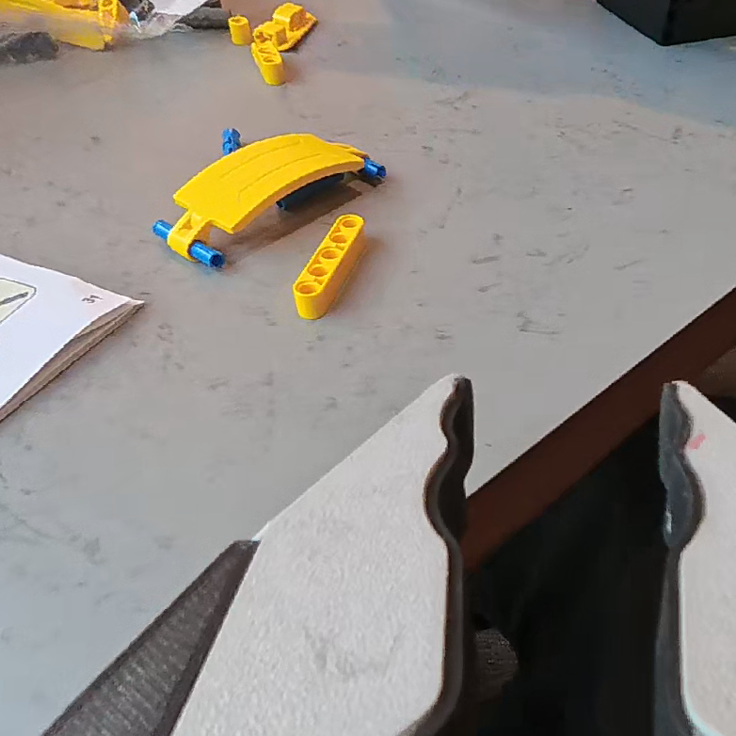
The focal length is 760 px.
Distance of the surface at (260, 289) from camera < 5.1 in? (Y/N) N
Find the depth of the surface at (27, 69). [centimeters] 33.4
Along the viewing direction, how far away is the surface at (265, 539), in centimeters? 9.8
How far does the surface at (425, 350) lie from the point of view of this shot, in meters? 0.204
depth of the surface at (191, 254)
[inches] 9.3
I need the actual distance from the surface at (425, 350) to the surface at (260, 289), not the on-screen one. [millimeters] 52
